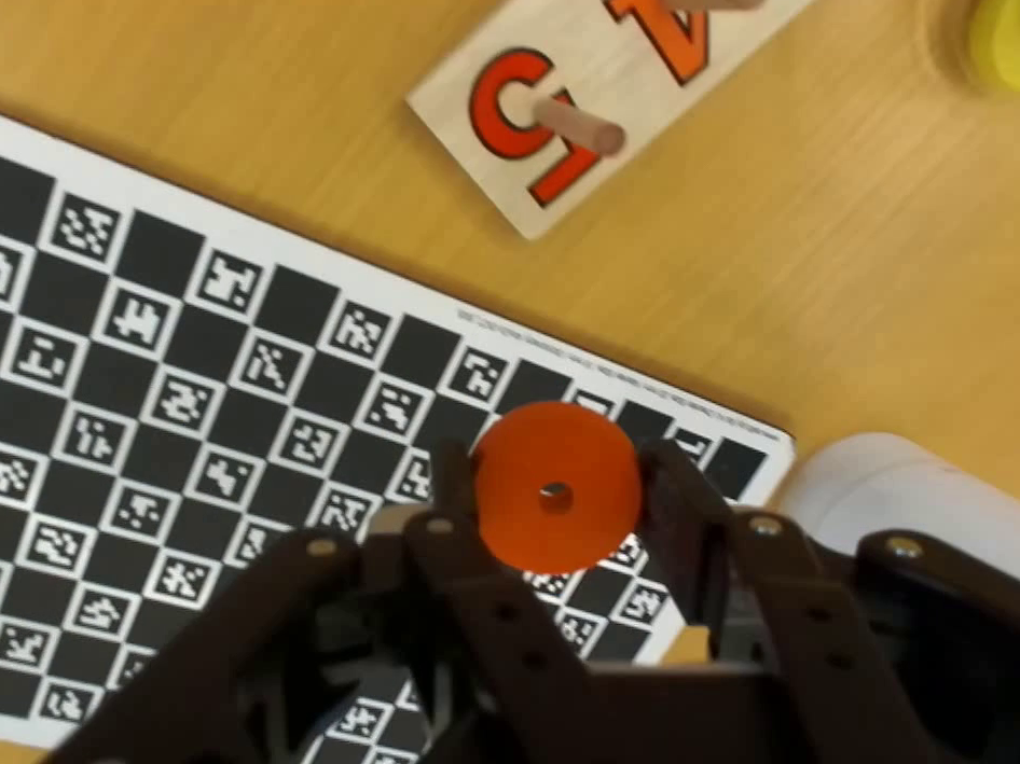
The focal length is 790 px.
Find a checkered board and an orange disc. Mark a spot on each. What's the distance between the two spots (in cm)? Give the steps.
Checkered board: pixel (114, 385), depth ≈ 22.9 cm
Orange disc: pixel (555, 463), depth ≈ 15.8 cm
Offset in the image plane ≈ 11.6 cm
Depth offset = 22.9 - 15.8 = 7.1 cm
Distance = sqrt(offset in the image plane^2 + depth offset^2) = sqrt(11.6^2 + 7.1^2) = 13.6 cm
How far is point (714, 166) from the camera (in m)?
0.233
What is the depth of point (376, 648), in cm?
11.9
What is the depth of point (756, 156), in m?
0.233
